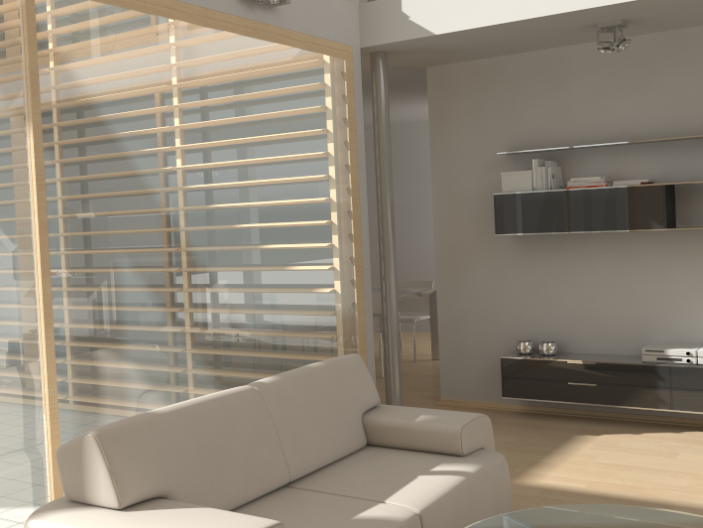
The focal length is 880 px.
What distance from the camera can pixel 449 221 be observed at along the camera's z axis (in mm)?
6996

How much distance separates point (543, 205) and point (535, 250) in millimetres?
482

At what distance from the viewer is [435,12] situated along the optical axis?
18.8 ft

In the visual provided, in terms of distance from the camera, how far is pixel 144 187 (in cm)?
430

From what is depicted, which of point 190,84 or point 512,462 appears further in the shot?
point 512,462

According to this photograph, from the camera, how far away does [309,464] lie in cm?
382

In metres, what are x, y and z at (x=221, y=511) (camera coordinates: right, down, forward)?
(-0.44, 0.83, 2.96)

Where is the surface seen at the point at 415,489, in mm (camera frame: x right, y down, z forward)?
(261, 914, 3593)

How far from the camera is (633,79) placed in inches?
243

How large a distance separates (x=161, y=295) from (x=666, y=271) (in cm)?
360

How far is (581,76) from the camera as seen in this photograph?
250 inches

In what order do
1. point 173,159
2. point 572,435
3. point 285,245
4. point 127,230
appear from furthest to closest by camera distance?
point 572,435
point 285,245
point 173,159
point 127,230

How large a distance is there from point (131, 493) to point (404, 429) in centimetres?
152

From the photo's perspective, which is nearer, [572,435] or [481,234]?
[572,435]

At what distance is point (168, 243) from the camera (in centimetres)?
443

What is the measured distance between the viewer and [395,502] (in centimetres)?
346

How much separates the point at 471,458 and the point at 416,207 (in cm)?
756

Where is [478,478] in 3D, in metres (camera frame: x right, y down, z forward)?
(0.55, 0.92, 3.83)

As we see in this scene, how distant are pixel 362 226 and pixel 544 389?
69.9 inches

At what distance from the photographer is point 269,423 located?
3699mm

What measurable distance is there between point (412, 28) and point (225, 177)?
1.84 m

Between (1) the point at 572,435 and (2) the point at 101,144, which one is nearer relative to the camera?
(2) the point at 101,144

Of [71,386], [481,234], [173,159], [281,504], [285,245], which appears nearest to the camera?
[281,504]
